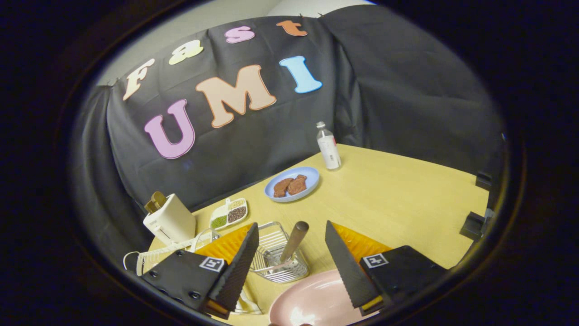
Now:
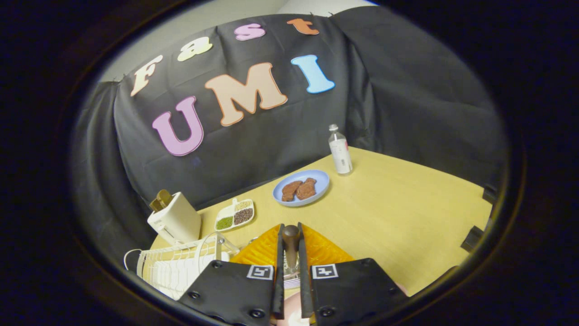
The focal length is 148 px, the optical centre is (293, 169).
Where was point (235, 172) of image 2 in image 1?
[227, 173]
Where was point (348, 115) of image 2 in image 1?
[335, 113]
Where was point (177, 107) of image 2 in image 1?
[169, 111]
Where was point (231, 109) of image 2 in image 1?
[221, 111]
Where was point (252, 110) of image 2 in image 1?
[242, 111]
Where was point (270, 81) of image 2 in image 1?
[259, 83]
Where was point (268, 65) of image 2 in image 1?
[257, 67]
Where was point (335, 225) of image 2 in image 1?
[327, 217]
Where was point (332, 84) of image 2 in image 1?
[319, 84]
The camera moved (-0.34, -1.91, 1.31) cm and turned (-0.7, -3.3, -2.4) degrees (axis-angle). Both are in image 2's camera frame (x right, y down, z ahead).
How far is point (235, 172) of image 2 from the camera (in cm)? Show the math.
In image 1: (227, 173)
Lens distortion: small
With the camera's turn undone = (227, 173) rotated by (0.7, 3.3, 2.4) degrees = (237, 169)
Parallax in y = 169 - 172 = -3 px, too small to triangulate
Estimated depth ≈ 75.4 cm
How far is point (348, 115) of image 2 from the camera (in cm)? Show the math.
In image 1: (335, 113)
Lens distortion: too large to triangulate
Estimated depth ≈ 80.2 cm
